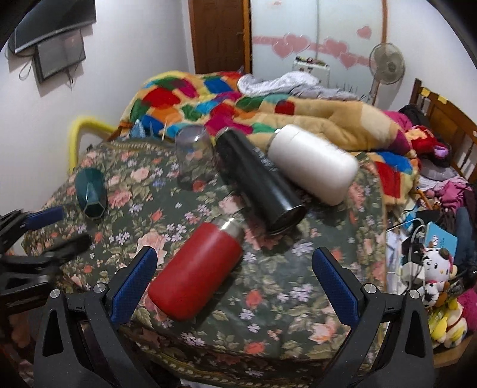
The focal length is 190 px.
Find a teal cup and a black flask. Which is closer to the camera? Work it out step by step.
Teal cup: at (89, 191), depth ≈ 26.0 cm
Black flask: at (259, 181), depth ≈ 23.5 cm
Depths: 23.5 < 26.0
Closer: black flask
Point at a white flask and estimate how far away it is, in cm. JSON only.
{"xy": [311, 170], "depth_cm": 24.0}
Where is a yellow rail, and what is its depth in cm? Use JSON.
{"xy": [80, 128], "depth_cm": 94.0}
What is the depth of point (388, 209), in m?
0.422
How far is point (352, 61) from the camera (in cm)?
124.8
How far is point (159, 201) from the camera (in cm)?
30.0
